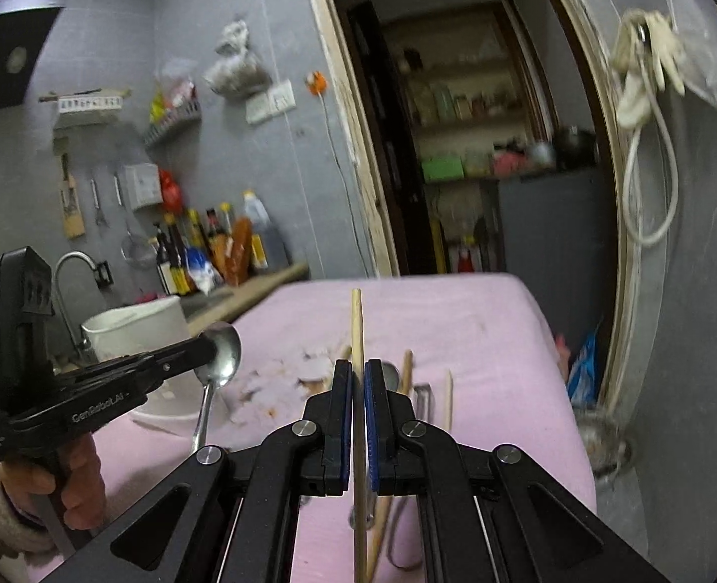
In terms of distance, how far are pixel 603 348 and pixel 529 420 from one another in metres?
0.945

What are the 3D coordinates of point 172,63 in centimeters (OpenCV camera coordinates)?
(-73.8, -90.8, 79.6)

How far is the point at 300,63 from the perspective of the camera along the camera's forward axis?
0.681 m

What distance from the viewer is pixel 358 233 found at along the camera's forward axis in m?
0.828

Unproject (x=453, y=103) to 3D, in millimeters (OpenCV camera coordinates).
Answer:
(616, -1207, 1644)

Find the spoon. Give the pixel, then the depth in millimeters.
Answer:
[218,354], 192 millimeters

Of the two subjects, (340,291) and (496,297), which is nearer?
(496,297)

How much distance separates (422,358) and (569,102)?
149.9cm

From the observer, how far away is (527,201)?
932mm

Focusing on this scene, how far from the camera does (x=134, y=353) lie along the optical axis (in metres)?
0.223

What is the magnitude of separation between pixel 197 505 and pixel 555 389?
0.246m

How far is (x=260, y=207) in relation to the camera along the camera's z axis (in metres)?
0.818

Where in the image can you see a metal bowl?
(601,435)

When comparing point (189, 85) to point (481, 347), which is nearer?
point (481, 347)

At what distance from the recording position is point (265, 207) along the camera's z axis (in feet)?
2.913

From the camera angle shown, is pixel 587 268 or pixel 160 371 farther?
pixel 587 268

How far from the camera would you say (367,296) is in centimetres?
49.5

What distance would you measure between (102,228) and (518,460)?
1123mm

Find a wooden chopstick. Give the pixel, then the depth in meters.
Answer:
(357, 325), 0.145 meters

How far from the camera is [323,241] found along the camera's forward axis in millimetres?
867

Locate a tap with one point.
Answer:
(59, 284)
